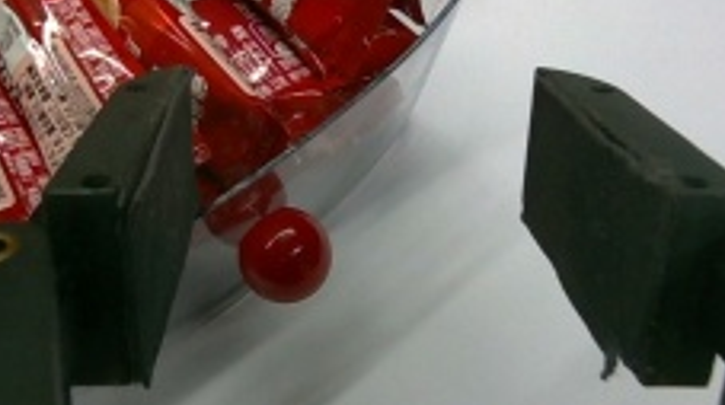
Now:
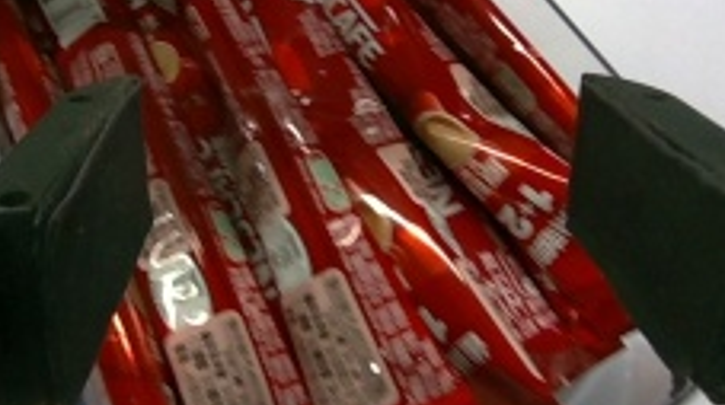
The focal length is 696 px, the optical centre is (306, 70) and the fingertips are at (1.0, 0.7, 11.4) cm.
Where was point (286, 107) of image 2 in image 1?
out of view
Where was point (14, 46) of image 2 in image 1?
out of view
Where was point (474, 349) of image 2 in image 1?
[194, 85]
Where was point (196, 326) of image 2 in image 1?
out of view
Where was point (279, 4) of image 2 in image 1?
out of view
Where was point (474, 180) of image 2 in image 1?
out of view
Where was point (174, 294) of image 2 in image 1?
out of view
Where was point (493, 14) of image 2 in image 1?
out of view
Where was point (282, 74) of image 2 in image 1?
out of view
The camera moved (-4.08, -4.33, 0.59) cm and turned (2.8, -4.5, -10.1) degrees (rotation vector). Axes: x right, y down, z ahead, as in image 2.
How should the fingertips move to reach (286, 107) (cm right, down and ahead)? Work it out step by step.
In image 1: out of view, so can't triangulate
Depth ≈ 14.5 cm
Right of the camera = (x − centre x) × depth ÷ focal length = (286 − 306) × 14.5 ÷ 696 = -0.4 cm
Down from the camera = (y − centre y) × depth ÷ focal length = (107 − 70) × 14.5 ÷ 696 = 0.8 cm
From the fingertips = (right, down, depth) − fingertips = (-0.4, 0.8, 14.5) − (1.0, 0.7, 11.4) = (-1.4, 0.1, 3.1) cm
Between the fingers? no
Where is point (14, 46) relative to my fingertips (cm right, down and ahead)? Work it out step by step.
In image 1: out of view, so can't triangulate
Depth ≈ 14.6 cm
Right of the camera = (x − centre x) × depth ÷ focal length = (14 − 306) × 14.6 ÷ 696 = -6.1 cm
Down from the camera = (y − centre y) × depth ÷ focal length = (46 − 70) × 14.6 ÷ 696 = -0.5 cm
From the fingertips = (right, down, depth) − fingertips = (-6.1, -0.5, 14.6) − (1.0, 0.7, 11.4) = (-7.1, -1.2, 3.2) cm
Between the fingers? no
